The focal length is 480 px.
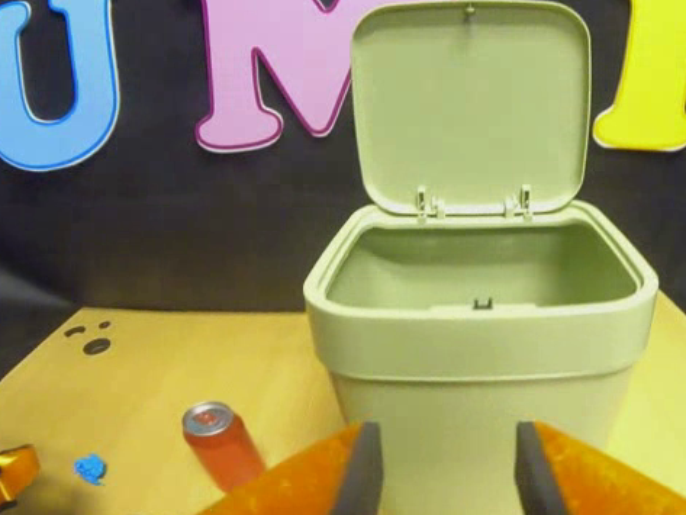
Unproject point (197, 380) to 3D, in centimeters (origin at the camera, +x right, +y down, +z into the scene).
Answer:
(-22.1, 20.4, 64.7)

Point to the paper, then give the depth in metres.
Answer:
(90, 467), 0.466 metres

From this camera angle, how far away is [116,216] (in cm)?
68.1

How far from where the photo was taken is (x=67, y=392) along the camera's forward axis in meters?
0.633

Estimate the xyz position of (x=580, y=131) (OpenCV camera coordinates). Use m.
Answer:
(0.192, -0.118, 0.333)

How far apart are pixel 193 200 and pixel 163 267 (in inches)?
7.18

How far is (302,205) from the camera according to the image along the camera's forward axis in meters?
0.629

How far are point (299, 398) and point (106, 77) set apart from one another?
54.3cm

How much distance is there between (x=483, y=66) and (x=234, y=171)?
381mm

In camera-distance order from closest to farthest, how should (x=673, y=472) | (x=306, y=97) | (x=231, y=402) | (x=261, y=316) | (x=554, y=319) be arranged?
1. (x=554, y=319)
2. (x=673, y=472)
3. (x=306, y=97)
4. (x=231, y=402)
5. (x=261, y=316)

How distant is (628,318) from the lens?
19.3cm

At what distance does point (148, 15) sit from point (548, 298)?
599 millimetres

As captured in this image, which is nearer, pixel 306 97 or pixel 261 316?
pixel 306 97

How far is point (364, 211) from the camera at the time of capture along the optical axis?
377 mm

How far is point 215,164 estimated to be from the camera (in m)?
0.601

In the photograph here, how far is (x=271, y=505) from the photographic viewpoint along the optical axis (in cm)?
10.2

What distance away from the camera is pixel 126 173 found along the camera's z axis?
2.045ft

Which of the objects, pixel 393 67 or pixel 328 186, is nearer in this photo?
pixel 393 67
